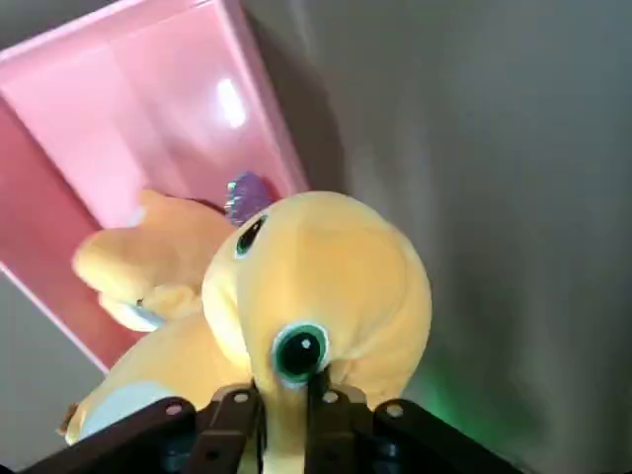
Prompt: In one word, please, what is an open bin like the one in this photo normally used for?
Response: Storage

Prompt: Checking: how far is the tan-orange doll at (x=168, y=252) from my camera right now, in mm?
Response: 313 mm

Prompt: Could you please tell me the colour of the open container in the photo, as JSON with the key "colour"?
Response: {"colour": "pink"}

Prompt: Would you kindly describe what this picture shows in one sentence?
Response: A black gripper is at a yellow plush toy with green-rimmed eyes, with another plush toy in a pink container behind it, on a grey surface.

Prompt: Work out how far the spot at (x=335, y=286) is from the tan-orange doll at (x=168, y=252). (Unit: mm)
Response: 224 mm

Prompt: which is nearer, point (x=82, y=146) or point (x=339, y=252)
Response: point (x=339, y=252)

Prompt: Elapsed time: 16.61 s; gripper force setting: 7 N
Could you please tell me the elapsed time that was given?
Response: The elapsed time given is 16.61 s.

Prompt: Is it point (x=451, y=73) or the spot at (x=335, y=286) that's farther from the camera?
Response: point (x=451, y=73)

